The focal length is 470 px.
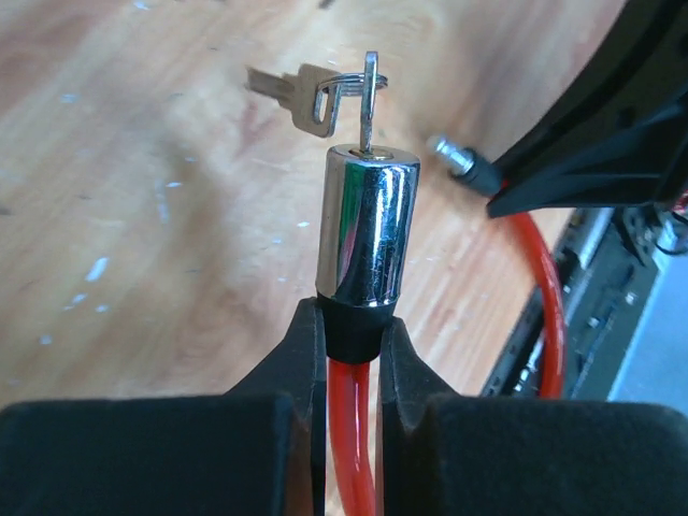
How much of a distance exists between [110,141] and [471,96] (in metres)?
0.18

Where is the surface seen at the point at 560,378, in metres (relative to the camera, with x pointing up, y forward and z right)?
(-0.082, 0.308, 0.147)

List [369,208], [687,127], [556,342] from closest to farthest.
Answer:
[369,208], [687,127], [556,342]

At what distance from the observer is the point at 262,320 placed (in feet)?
0.63

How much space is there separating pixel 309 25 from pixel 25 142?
0.370ft

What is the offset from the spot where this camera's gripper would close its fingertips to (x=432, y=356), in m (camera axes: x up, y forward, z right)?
(-0.034, 0.102, 0.044)

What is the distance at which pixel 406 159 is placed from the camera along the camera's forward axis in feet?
0.38

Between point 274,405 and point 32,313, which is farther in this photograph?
point 32,313

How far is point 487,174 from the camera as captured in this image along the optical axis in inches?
8.53

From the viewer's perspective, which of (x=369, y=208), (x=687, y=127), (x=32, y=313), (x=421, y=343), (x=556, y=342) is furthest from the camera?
(x=556, y=342)

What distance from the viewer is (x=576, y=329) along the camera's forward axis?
0.34 meters

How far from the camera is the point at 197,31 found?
0.546ft

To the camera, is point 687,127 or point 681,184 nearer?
point 687,127

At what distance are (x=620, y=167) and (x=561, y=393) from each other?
188mm

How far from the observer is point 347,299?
121 mm

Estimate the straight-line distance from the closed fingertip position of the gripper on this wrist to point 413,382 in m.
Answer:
0.06

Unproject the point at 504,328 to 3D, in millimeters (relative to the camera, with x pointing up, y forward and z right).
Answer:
(-44, 287, 101)

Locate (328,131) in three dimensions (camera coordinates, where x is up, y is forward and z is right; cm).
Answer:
(3.6, 13.1, -0.4)

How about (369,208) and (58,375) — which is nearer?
(369,208)

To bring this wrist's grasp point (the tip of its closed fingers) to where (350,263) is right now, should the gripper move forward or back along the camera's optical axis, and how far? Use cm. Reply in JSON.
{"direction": "back", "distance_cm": 3.1}

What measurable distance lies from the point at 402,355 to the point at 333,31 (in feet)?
0.50

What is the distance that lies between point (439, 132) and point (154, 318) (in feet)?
0.53

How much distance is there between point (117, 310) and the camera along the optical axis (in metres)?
0.16

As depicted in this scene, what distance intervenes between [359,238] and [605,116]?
0.14 meters

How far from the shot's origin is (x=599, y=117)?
0.618 feet

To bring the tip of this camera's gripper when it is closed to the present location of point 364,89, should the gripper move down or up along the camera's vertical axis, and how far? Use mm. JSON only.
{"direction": "up", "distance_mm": 64}

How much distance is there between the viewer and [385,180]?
11.1 centimetres
